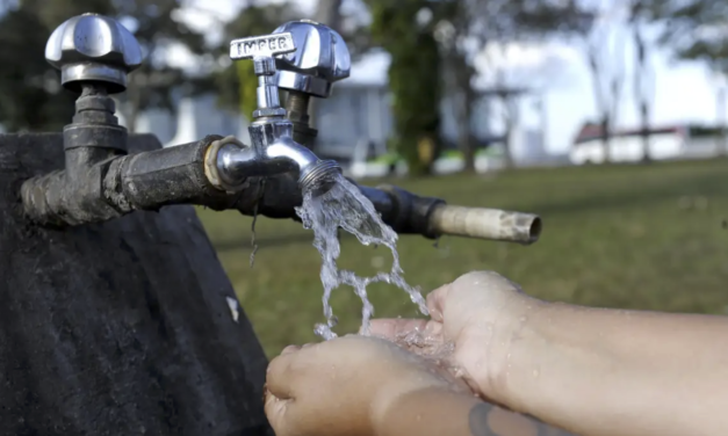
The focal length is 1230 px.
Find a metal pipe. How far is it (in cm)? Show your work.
Position in the image: (485, 224)
Opposite edges: (430, 218), (541, 229)
Size in pixels = sqrt((541 - 430)^2 + (229 - 218)^2) = 112 px
Actual size: about 8.3 cm
Depth = focal length * actual size / size in pixels = 1230 * 8.3 / 112 = 91.2 cm
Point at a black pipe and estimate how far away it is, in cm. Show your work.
Position in the image: (164, 179)
Opposite edges: (105, 184), (206, 175)
Size in pixels = sqrt((206 - 105)^2 + (184 - 175)^2) = 101 px
Actual size: about 6.3 cm
Depth = focal length * actual size / size in pixels = 1230 * 6.3 / 101 = 76.7 cm
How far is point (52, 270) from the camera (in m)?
0.823
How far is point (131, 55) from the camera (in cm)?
83.1
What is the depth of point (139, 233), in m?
0.901
